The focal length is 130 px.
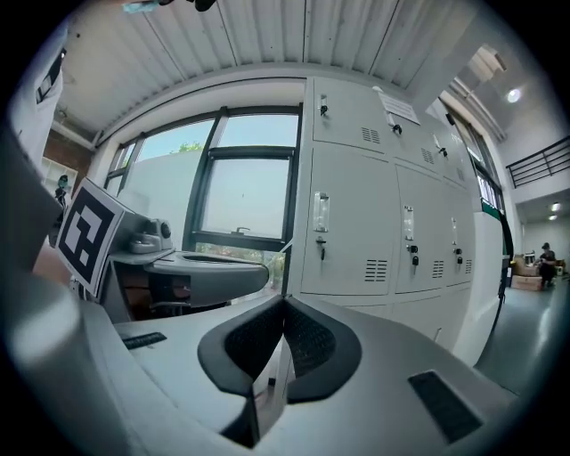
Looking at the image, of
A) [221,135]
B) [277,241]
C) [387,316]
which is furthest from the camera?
[221,135]

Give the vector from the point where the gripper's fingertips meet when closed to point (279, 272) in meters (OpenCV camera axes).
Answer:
(-0.038, 0.327, 0.988)

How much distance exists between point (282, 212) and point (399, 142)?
34.40 inches

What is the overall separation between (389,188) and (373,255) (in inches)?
8.36

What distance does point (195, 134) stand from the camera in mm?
1291

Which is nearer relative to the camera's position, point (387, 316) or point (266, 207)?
point (387, 316)

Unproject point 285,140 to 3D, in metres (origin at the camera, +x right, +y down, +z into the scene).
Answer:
(0.008, -0.868, 1.197)

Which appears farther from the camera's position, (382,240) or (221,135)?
(221,135)

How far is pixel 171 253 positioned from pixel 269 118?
1695mm

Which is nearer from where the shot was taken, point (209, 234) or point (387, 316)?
point (387, 316)

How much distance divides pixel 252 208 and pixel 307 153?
0.814 meters

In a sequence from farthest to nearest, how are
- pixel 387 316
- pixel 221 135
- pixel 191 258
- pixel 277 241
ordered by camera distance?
pixel 221 135 > pixel 277 241 > pixel 387 316 > pixel 191 258

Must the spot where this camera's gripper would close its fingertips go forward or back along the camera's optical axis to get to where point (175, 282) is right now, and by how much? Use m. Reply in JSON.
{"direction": "back", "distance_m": 0.026}

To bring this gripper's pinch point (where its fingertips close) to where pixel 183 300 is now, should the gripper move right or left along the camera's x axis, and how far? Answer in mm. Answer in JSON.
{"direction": "left", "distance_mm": 73}

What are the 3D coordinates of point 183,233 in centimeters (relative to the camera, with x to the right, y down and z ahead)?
(-90.6, 5.4, 104.6)

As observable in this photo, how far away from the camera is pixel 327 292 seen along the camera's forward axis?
322mm

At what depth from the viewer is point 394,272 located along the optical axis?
0.317 meters

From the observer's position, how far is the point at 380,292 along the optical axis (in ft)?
1.026

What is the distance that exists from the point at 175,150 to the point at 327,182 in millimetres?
1955

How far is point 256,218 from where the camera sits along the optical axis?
1.097 metres

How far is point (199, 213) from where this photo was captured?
3.691 feet

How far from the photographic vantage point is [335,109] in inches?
15.22

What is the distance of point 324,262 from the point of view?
0.331 metres

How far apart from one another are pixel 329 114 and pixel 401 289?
627 mm

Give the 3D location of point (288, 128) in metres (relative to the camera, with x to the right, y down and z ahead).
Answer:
(0.036, -1.033, 1.217)

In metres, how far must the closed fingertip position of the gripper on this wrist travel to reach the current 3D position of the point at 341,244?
0.275

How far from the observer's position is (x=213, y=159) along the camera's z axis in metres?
1.173
